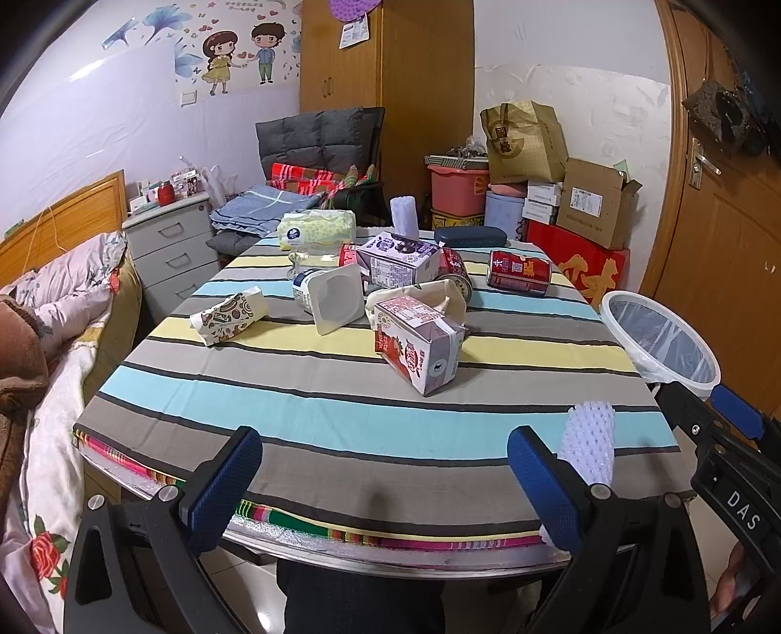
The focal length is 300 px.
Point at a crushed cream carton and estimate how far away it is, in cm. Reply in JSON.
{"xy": [416, 337], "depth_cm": 20.7}
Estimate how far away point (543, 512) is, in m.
0.073
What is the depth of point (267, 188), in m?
0.904
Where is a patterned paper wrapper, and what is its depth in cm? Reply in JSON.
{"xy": [220, 322], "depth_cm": 26.1}
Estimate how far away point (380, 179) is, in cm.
101.2
